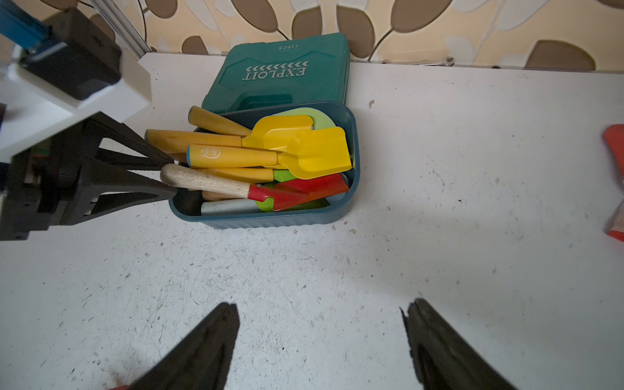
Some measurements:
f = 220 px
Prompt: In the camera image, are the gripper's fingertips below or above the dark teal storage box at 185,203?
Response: In the camera image, the gripper's fingertips are below the dark teal storage box at 185,203.

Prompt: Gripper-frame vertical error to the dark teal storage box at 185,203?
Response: The gripper should go 6 cm down.

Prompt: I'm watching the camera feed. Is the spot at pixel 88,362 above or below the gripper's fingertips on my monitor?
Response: The spot at pixel 88,362 appears below the gripper's fingertips in the picture.

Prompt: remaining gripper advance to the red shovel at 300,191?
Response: About 18 cm.

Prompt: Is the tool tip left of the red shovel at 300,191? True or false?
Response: False

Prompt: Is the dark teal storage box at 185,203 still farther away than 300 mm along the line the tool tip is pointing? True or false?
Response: False

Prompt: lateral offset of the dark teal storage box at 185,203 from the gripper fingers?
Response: Just about 18 cm left.

